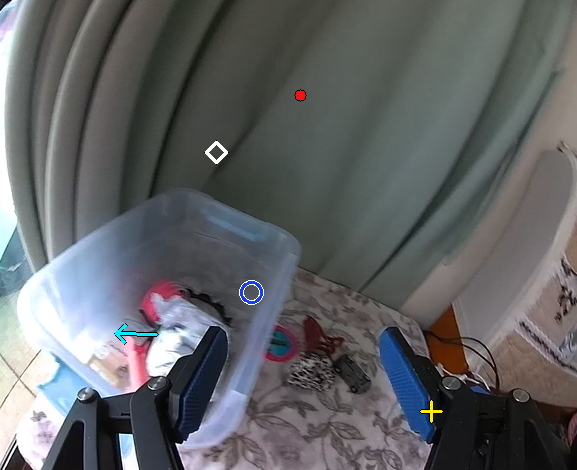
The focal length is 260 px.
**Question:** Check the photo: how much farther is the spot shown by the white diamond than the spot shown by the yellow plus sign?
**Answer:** around 40.4 centimetres

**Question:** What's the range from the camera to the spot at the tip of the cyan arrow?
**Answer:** around 27.5 centimetres

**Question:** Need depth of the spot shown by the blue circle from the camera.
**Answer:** around 47.4 centimetres

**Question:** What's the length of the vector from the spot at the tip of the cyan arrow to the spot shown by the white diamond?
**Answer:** around 34.5 centimetres

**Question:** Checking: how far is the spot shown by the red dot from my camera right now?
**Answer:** around 39.2 centimetres

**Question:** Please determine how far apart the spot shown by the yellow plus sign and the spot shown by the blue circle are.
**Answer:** around 43.5 centimetres

